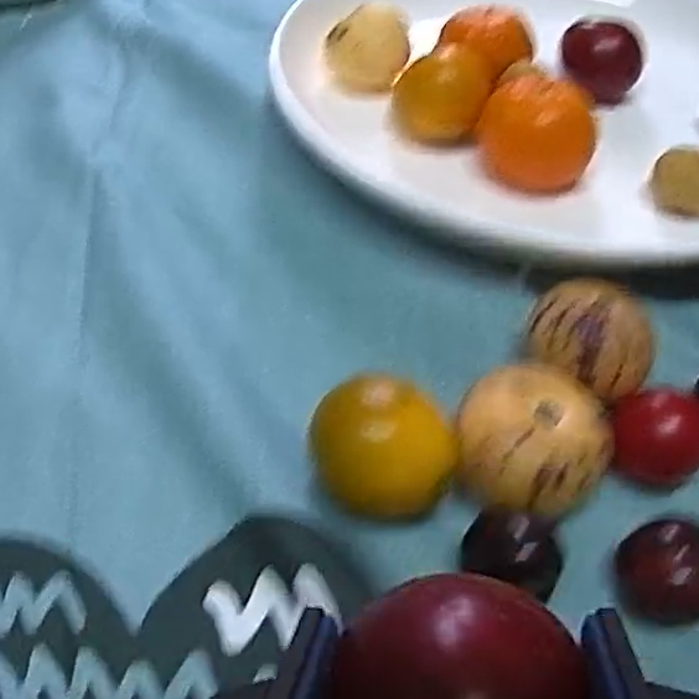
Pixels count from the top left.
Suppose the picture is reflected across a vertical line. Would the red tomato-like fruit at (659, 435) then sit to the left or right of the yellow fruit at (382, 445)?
Left.
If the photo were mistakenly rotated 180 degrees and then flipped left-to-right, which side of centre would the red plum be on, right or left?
Right.
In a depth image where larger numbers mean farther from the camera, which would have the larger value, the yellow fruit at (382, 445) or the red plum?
The red plum.
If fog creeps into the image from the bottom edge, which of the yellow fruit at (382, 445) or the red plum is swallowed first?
The yellow fruit.
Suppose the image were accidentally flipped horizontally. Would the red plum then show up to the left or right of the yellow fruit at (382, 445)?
Left.
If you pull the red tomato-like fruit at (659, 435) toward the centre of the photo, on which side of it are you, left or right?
Left.
